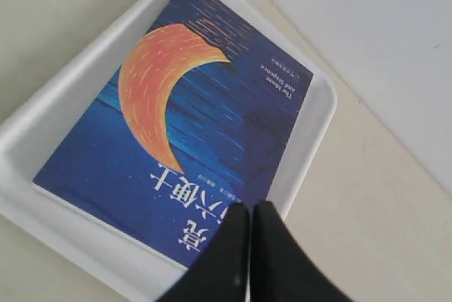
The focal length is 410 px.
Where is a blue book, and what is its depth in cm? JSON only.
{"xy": [182, 139], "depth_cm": 30.6}
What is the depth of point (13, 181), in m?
0.251
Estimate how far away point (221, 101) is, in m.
0.335
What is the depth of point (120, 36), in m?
0.319
